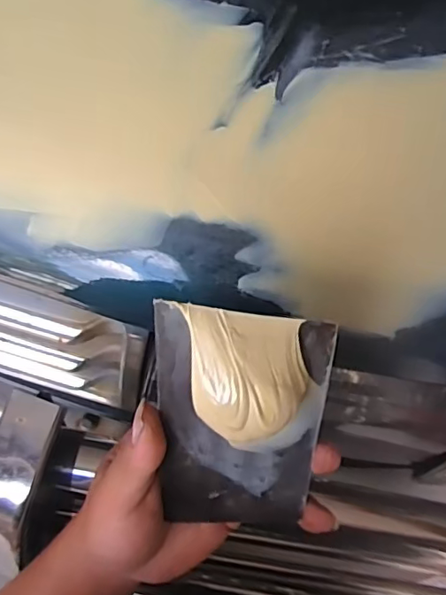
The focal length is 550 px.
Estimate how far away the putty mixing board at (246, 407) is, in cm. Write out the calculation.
Endpoints: (241, 312), (241, 523)
Real span ≈ 9.4 cm
Span in the image = 523 − 312 = 211 px
Distance from the camera = focal length × real span ÷ span in the image = 550 × 9.4 ÷ 211 = 24.5 cm
